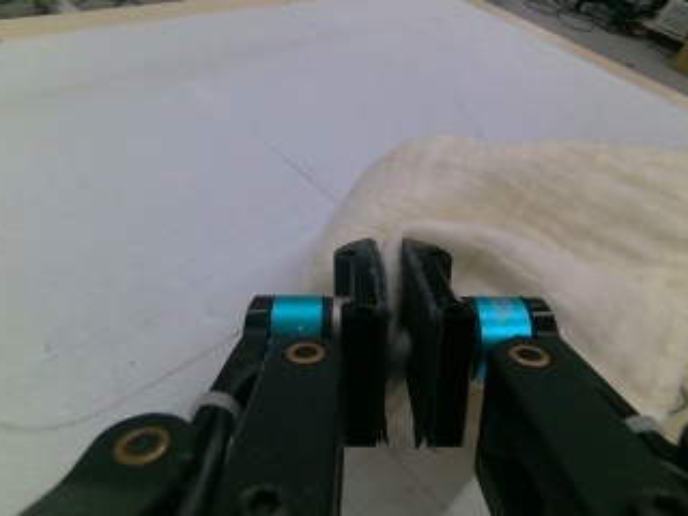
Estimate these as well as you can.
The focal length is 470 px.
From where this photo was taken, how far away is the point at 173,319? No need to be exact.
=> 15 cm
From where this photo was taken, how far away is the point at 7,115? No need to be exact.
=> 21 cm
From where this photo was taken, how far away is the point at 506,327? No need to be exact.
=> 8 cm
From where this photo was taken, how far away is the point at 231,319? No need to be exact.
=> 16 cm
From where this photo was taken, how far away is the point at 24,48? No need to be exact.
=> 25 cm
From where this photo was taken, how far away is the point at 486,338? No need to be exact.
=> 8 cm
